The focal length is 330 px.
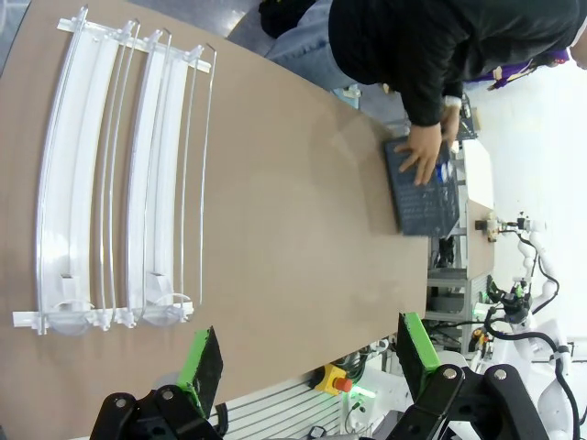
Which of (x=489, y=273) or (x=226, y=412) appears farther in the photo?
(x=489, y=273)

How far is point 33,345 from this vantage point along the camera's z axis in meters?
0.28

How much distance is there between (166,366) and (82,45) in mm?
446

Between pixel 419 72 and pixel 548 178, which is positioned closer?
pixel 419 72

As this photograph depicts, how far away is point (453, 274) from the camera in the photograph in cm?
266.6

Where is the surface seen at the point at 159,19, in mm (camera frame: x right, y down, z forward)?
(-209, -321, 387)

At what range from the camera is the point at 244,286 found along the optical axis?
52.0cm

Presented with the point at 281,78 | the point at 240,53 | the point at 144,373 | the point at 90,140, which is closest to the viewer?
the point at 90,140

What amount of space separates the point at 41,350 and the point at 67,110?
0.932ft

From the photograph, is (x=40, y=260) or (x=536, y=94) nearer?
(x=40, y=260)

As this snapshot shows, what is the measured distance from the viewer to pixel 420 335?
0.12 m

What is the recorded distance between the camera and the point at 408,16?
51.4 centimetres

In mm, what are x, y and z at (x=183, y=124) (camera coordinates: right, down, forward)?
(-166, -160, 435)

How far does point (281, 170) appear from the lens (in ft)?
1.91

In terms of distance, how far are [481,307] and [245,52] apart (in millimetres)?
2666

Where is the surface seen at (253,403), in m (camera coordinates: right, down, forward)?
(-0.109, 0.391, 0.703)

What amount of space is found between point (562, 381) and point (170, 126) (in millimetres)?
1119

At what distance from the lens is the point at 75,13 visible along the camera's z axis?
0.29 m

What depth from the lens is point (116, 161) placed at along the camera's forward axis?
362 mm

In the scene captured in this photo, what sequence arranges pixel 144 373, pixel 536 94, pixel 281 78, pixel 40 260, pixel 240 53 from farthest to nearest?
pixel 536 94 → pixel 281 78 → pixel 240 53 → pixel 144 373 → pixel 40 260

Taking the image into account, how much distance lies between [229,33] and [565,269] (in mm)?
4068

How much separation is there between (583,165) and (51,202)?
177.02 inches

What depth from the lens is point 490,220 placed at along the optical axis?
8.731 feet
